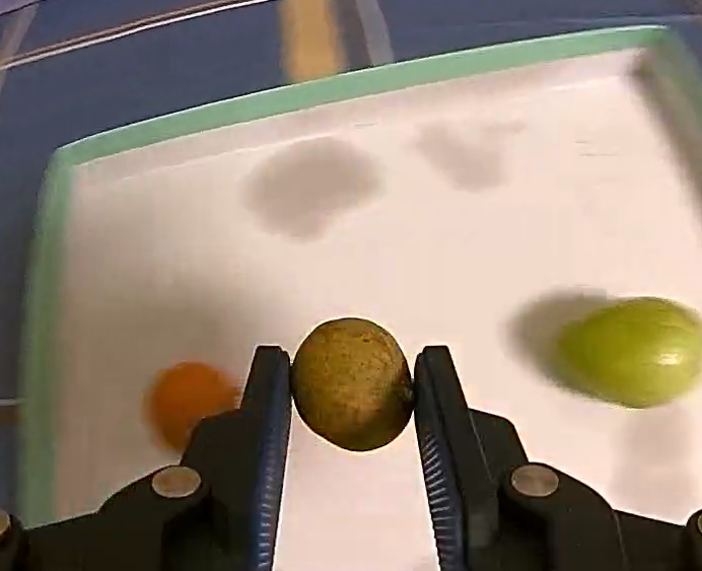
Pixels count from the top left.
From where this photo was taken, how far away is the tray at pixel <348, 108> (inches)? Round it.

11 inches.

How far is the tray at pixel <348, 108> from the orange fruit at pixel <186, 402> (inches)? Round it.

6 inches.

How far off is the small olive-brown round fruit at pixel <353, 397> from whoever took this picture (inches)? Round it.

5 inches.

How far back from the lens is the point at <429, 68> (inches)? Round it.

10 inches.

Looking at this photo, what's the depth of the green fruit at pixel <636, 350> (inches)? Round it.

7 inches.

